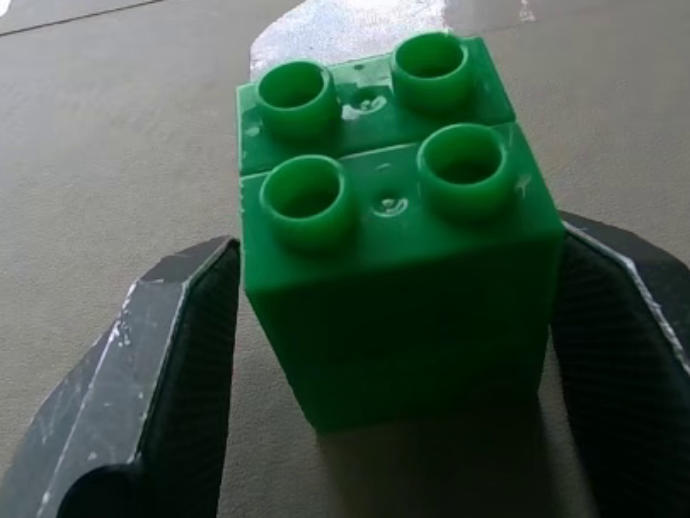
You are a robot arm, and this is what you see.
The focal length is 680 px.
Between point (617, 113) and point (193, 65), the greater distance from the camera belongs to point (193, 65).
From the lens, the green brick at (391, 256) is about 7.4 cm away.
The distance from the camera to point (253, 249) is 7.7 cm.
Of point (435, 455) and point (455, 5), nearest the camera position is point (435, 455).
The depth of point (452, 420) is 9.7 cm.
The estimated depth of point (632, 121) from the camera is 12.5 cm.
